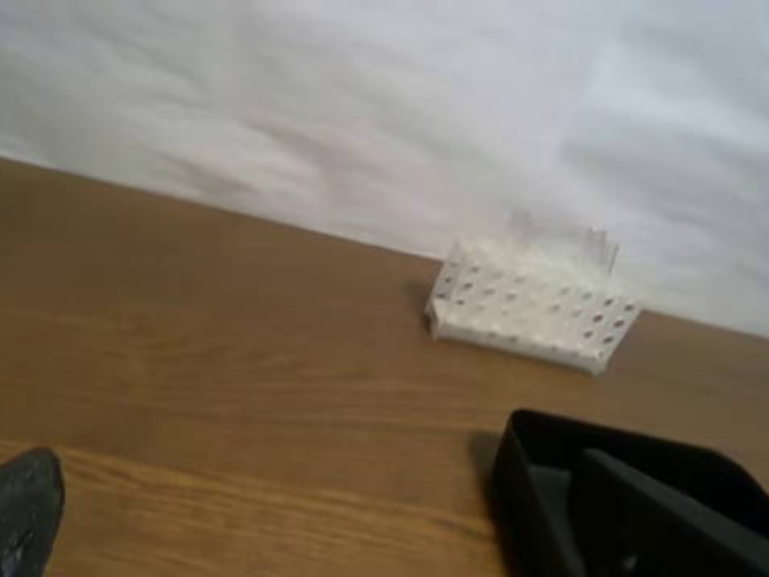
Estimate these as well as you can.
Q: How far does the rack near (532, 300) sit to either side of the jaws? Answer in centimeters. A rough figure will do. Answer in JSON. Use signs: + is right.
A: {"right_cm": 19}
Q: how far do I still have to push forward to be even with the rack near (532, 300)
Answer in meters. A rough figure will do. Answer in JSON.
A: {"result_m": 0.38}
